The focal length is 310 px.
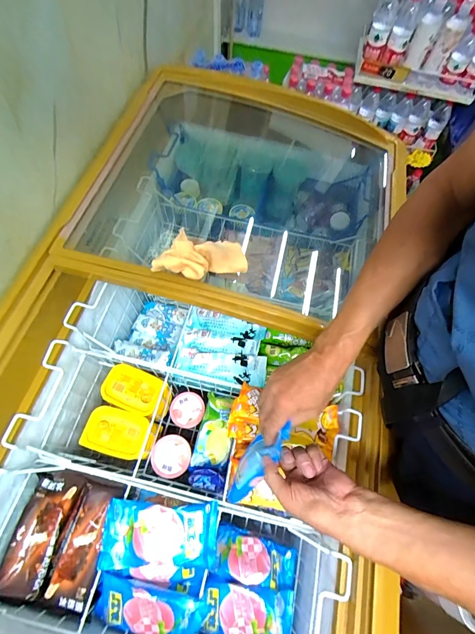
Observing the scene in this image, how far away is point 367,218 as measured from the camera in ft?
2.50

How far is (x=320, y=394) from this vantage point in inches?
15.96

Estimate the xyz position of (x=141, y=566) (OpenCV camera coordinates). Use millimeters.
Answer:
(-158, 409, 511)

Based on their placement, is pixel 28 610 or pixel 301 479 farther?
pixel 28 610

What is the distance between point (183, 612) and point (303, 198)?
38.08 inches

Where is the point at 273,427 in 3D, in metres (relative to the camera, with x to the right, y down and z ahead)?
(0.047, 0.147, 0.412)

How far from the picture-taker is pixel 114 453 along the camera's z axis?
611 mm

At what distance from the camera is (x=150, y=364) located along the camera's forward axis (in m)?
0.66

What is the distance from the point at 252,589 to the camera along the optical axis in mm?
585

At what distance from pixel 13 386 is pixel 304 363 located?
0.55m

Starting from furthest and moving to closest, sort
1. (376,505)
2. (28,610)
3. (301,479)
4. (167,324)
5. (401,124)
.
(401,124), (167,324), (28,610), (301,479), (376,505)

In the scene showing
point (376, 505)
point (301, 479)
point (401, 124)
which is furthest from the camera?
point (401, 124)

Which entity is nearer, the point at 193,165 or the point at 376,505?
the point at 376,505

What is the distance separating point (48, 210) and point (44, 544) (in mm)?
591

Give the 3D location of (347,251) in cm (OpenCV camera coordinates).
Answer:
(28.6, -16.9, 81.0)

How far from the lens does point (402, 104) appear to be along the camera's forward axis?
1.20 meters

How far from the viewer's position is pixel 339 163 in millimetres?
868

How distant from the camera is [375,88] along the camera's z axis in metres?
1.18

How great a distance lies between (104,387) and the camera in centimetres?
65.5

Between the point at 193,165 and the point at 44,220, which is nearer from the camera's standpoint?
the point at 44,220

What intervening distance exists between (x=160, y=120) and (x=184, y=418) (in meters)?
0.73

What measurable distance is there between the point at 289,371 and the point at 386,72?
48.87 inches

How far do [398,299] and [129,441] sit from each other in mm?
549
